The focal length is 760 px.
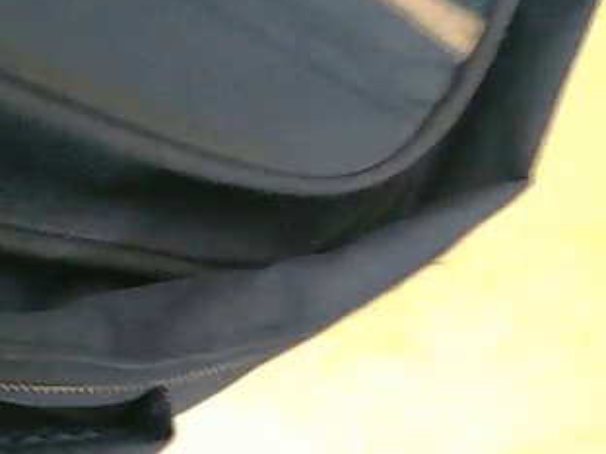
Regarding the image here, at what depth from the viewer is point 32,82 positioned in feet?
0.426

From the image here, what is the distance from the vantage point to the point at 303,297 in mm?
149

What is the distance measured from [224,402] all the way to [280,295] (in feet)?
0.342

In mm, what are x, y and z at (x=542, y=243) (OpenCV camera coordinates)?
(97, 7, 323)

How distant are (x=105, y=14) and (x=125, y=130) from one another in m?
0.021

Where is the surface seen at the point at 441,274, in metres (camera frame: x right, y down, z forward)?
(0.051, 0.018, 0.291)

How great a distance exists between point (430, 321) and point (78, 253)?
0.172 meters

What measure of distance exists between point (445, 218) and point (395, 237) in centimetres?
1.8

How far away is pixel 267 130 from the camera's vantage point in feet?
0.520

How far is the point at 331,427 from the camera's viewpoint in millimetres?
266

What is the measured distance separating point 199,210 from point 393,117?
0.049 m

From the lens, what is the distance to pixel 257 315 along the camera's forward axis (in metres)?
0.142

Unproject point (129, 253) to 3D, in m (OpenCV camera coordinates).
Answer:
(-0.036, 0.005, 0.155)

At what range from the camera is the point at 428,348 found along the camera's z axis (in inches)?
11.45

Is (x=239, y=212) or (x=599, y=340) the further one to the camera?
(x=599, y=340)

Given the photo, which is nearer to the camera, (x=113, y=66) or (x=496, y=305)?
(x=113, y=66)

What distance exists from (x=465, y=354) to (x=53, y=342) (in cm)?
21.1

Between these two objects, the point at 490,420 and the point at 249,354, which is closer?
the point at 249,354

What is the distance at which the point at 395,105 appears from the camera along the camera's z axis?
0.175 metres

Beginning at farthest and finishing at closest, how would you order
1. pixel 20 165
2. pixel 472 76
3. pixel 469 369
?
1. pixel 469 369
2. pixel 472 76
3. pixel 20 165

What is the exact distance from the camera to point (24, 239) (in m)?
0.141

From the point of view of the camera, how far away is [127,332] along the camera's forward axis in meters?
0.130

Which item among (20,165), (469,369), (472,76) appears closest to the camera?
(20,165)
